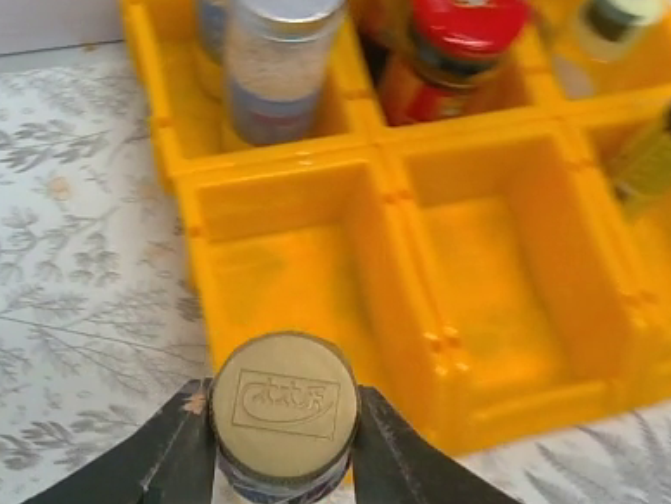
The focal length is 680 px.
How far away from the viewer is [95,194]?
441 mm

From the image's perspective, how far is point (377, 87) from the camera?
485 mm

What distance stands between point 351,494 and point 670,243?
0.976 feet

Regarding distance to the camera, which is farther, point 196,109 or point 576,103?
point 196,109

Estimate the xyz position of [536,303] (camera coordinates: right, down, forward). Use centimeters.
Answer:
(13.5, 3.6, 46.4)

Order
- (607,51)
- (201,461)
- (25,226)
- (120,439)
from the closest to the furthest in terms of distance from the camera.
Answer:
1. (201,461)
2. (120,439)
3. (25,226)
4. (607,51)

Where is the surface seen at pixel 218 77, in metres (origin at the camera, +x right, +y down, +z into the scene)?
(-0.078, -0.115, 0.459)

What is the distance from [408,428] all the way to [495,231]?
38.4 cm

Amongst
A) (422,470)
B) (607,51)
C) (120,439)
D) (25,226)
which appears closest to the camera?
(422,470)

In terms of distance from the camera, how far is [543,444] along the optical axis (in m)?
0.429

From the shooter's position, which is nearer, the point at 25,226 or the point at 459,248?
the point at 25,226

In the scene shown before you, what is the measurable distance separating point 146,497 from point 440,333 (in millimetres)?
291

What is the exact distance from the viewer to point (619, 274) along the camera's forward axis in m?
0.398

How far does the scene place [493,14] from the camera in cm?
37.7

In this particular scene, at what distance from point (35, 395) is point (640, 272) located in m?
0.358

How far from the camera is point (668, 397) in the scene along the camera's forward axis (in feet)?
1.397

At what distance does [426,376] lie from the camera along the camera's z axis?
0.363 meters

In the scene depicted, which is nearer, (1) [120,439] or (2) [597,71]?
(1) [120,439]

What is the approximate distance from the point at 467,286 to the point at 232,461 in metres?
0.357

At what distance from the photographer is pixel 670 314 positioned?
1.585 feet

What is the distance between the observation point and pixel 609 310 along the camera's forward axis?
1.320 feet

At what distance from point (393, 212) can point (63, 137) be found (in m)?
0.233

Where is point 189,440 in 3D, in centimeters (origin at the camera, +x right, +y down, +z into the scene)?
(-2.3, 3.0, 10.5)
